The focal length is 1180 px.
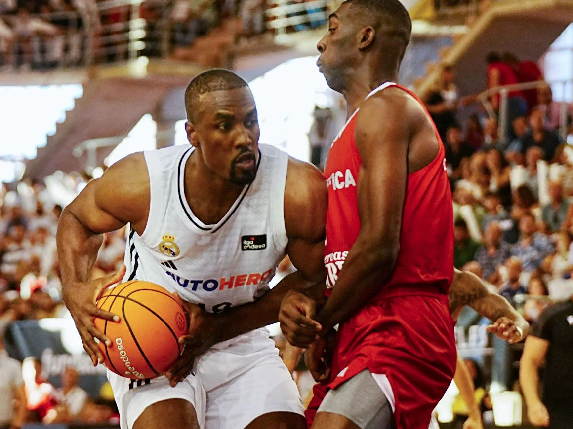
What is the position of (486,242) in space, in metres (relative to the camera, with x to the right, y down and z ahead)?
(2.06, 0.29, 12.23)

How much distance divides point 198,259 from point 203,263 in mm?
26

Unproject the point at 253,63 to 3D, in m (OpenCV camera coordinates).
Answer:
(-0.64, -2.94, 23.00)

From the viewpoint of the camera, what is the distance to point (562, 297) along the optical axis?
1103 cm

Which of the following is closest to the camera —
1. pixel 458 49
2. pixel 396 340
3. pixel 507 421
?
pixel 396 340

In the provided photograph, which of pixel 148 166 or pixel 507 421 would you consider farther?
pixel 507 421

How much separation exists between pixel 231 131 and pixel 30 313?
38.0ft

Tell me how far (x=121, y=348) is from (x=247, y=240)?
700 mm

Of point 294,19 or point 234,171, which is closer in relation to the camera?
point 234,171

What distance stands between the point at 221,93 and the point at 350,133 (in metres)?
0.54

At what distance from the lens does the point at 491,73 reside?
15848 millimetres

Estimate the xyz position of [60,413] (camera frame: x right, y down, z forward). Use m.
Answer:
(-2.48, 2.19, 12.90)

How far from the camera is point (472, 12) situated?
18690 millimetres

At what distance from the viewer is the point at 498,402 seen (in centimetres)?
1061

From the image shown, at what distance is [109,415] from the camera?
12.2 metres

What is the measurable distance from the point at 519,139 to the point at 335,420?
10111 mm

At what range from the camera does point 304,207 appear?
16.2 ft

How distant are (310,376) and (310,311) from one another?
6.77 m

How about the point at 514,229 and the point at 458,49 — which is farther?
the point at 458,49

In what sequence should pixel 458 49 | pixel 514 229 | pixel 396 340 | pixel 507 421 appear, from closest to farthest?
pixel 396 340 → pixel 507 421 → pixel 514 229 → pixel 458 49

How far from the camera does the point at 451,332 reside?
4.71m

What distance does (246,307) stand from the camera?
511cm

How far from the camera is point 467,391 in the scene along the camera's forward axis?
25.5 feet
